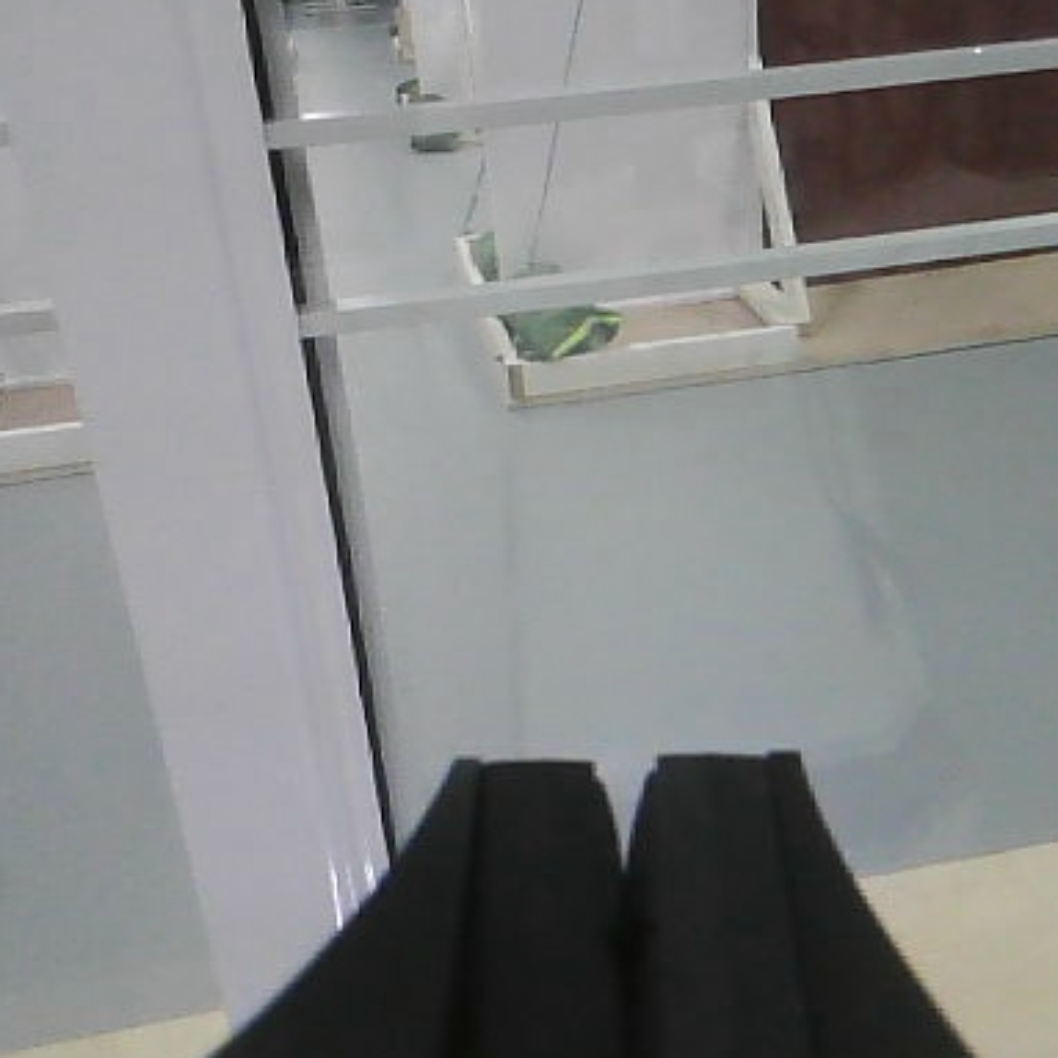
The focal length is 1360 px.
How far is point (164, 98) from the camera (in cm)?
43.0
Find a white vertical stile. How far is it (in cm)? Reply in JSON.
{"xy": [186, 454], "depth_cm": 47.9}
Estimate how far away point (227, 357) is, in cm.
46.8
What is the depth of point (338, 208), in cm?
45.8
